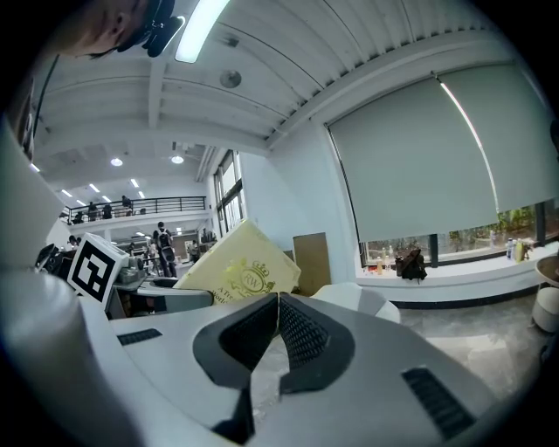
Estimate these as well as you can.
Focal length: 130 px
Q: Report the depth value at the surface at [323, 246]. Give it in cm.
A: The depth is 175.3 cm.
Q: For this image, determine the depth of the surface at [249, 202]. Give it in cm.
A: Its depth is about 311.0 cm.
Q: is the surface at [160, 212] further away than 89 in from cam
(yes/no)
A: Yes.
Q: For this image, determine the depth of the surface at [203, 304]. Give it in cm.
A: 14.4 cm or so.
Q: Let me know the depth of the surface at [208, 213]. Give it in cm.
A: Close to 633.5 cm.
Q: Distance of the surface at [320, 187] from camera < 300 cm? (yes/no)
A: Yes.
